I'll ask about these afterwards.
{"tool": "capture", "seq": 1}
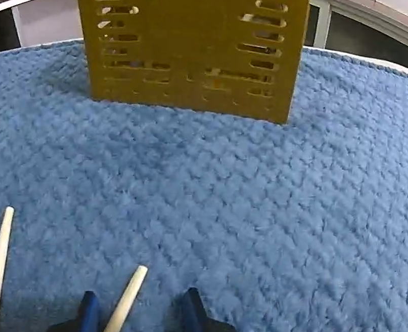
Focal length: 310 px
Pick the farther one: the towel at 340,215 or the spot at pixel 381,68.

The spot at pixel 381,68

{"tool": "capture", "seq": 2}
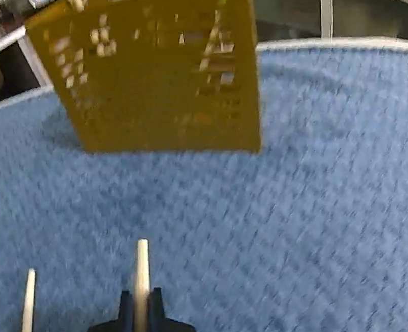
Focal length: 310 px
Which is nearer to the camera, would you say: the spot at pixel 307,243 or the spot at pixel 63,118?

The spot at pixel 307,243

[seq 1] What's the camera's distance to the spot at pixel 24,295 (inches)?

4.4 in

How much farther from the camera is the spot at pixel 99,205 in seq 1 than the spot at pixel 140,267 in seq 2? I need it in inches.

1.1 in

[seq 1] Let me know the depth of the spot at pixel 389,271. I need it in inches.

5.5 in

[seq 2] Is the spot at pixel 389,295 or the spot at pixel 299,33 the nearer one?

The spot at pixel 389,295

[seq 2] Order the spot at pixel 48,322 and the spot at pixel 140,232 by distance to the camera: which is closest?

The spot at pixel 48,322

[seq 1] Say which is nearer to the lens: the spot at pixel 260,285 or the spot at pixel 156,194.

The spot at pixel 260,285

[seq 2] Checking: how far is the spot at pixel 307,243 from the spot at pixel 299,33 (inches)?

50.2 in

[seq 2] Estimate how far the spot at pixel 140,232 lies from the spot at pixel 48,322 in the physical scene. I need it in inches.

3.3 in

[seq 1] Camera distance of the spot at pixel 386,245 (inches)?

6.0 in

